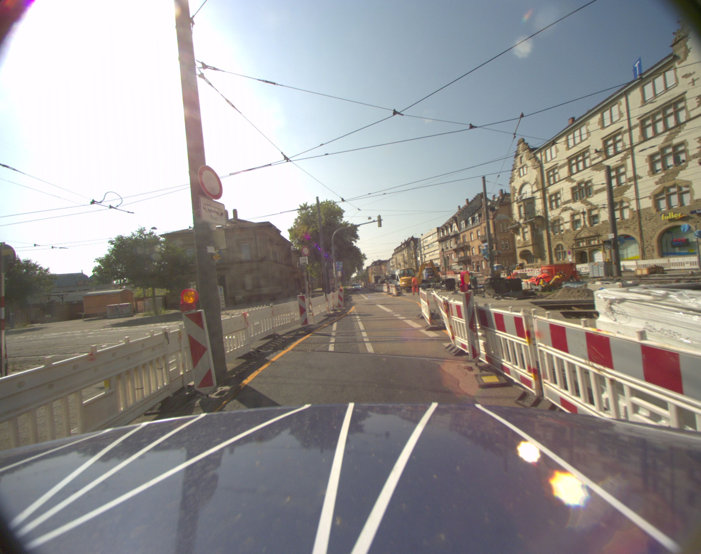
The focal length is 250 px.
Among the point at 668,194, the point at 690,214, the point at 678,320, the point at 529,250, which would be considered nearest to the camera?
the point at 678,320

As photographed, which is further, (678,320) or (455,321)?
(455,321)

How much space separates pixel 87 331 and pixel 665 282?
38.0 m

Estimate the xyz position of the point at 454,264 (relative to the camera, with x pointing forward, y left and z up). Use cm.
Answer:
(6831, -2847, 423)

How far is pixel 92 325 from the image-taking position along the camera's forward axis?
2086cm

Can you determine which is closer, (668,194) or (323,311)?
(323,311)

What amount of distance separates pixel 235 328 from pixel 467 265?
192 feet

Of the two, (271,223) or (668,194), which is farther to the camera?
(271,223)

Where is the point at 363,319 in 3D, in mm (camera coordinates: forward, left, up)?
(11603, -534, -1852)

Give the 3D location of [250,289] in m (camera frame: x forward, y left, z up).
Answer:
(32.05, 13.22, -1.29)

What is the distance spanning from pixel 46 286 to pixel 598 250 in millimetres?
60678

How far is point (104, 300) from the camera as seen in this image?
90.9 feet

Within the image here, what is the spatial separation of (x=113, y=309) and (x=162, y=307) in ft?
18.3

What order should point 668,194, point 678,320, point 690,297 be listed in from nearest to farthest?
point 678,320
point 690,297
point 668,194

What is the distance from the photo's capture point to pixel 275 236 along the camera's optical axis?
1452 inches

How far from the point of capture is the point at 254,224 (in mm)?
32554

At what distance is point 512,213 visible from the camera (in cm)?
4894

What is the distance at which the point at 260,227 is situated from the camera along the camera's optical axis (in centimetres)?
3165

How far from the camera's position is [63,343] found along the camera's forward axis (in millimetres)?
12220

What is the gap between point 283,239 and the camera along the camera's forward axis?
4062cm

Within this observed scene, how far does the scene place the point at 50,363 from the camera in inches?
314

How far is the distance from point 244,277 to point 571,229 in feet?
143

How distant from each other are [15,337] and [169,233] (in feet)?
56.4
